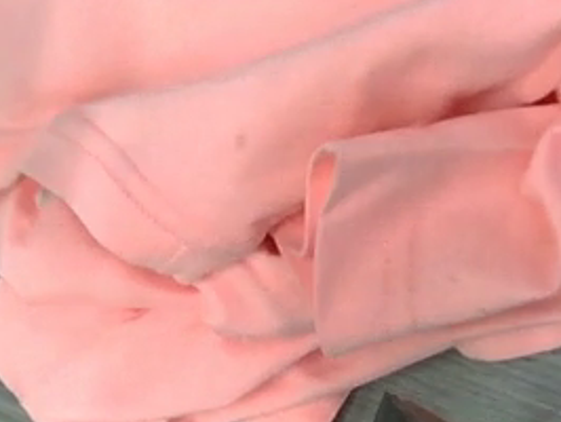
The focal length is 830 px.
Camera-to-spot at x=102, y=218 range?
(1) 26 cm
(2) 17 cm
1
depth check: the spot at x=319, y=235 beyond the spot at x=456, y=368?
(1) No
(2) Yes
1
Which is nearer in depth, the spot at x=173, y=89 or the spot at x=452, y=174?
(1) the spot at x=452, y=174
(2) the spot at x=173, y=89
1
